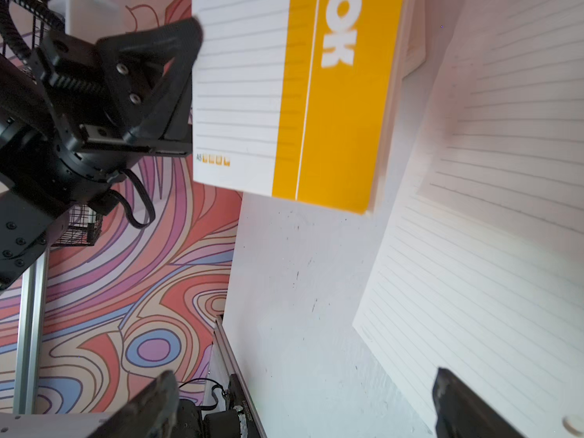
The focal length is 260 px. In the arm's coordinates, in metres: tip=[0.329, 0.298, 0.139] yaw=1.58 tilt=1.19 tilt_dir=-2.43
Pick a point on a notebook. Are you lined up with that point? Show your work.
Notebook: pixel (297, 72)
Spot straight below the gripper: (484, 364)
Error right in the image ≈ -0.006 m
Error up in the image ≈ 0.140 m
Image right, in the arm's axes = (cos(yaw), sin(yaw)) = (cos(1.58), sin(1.58)) = (-0.009, 1.000)
Image up, in the arm's axes = (-sin(yaw), cos(yaw)) = (-1.000, -0.009)
Move = error right × image right + error up × image up = -0.006 × (-0.009, 1.000) + 0.140 × (-1.000, -0.009) = (-0.140, -0.007) m
Target = tip + move = (0.329, 0.298) + (-0.140, -0.007) = (0.189, 0.291) m
Length of the move = √((-0.140)² + (-0.007)²) = 0.140 m
Lined up (within 0.02 m)? 0.140 ≥ 0.02, so no
